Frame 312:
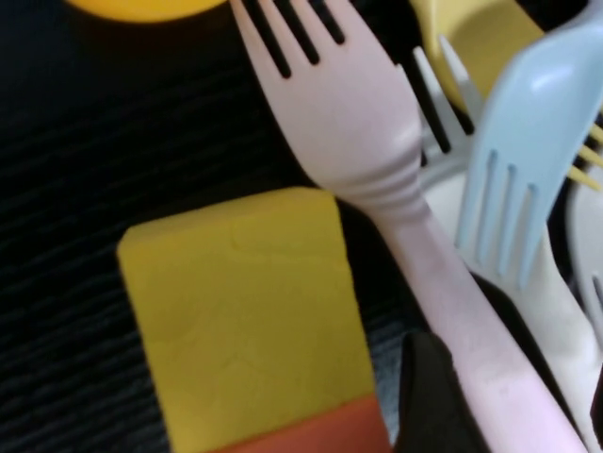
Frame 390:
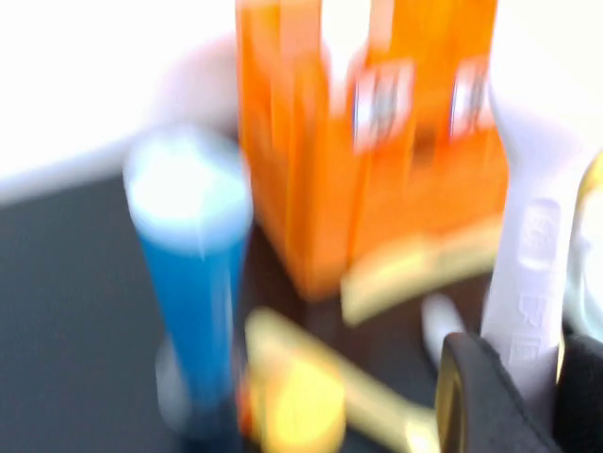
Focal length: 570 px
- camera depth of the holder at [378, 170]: 31.0 centimeters
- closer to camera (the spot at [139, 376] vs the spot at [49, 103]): the spot at [139, 376]
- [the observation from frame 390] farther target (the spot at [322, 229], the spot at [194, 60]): the spot at [194, 60]
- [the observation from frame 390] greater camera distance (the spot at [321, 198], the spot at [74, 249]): the spot at [74, 249]
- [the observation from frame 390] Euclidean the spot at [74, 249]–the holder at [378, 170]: 22.8 centimeters
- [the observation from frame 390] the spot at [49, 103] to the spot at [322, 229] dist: 22.2 centimeters
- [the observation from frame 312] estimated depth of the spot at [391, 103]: 11.7 centimeters
